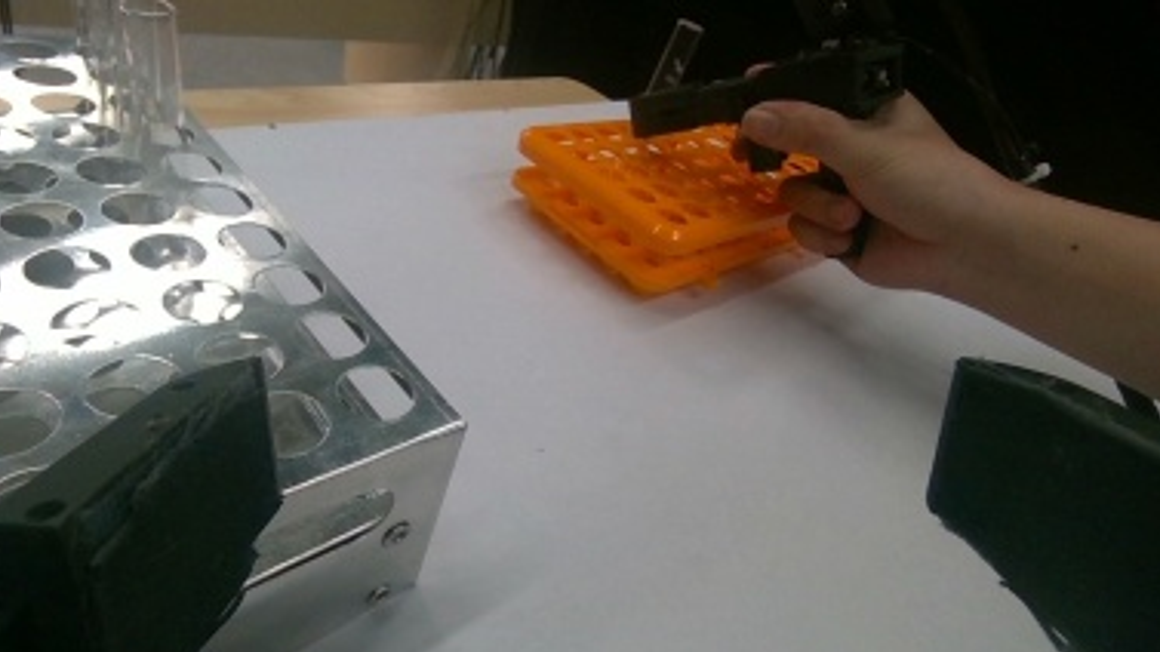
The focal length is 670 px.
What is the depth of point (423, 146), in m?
0.45
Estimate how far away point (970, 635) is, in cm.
25.3
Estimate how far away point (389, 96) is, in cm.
55.0
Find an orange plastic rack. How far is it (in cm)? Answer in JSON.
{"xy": [656, 204], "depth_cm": 35.7}
